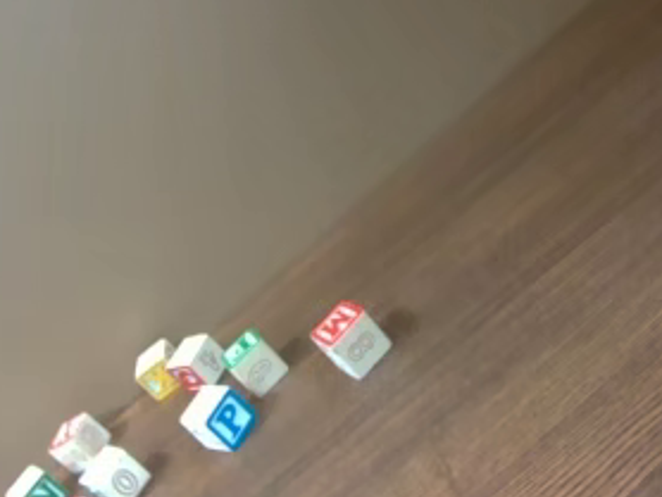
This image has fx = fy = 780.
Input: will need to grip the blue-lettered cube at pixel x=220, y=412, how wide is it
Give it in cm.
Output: 4.1 centimeters
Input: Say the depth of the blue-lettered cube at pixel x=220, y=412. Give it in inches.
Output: 19.3 inches
